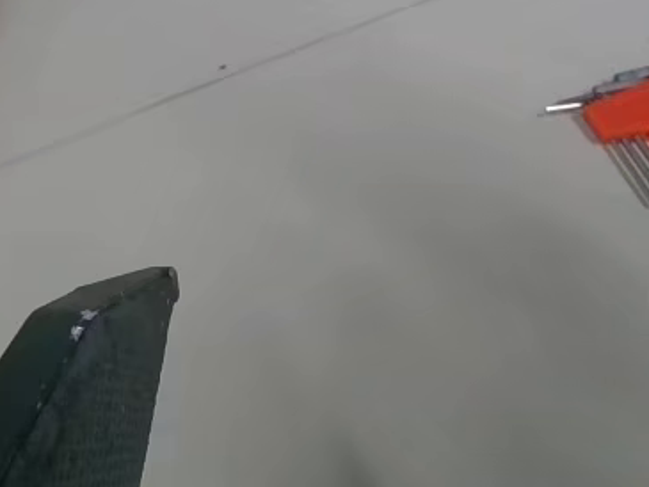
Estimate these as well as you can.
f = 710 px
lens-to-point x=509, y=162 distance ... 0.210 metres
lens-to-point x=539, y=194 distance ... 0.201 metres
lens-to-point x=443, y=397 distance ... 0.156 metres
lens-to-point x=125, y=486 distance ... 0.079 metres
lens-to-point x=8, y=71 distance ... 0.250 metres
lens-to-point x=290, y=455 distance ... 0.151 metres
